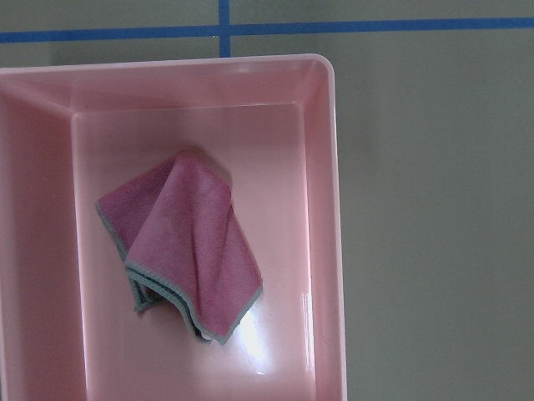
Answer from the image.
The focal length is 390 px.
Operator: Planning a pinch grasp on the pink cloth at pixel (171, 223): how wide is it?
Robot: 11 centimeters
